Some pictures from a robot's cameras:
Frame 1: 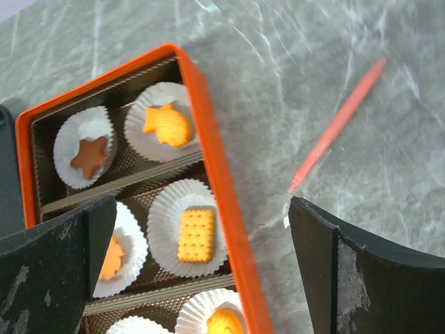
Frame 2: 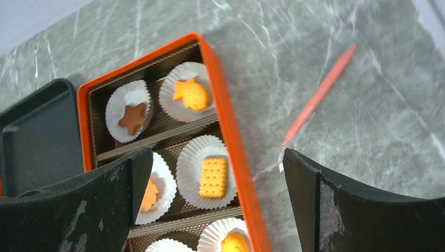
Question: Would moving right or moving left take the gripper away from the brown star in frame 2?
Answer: right

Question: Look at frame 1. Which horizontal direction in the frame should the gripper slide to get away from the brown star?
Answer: right

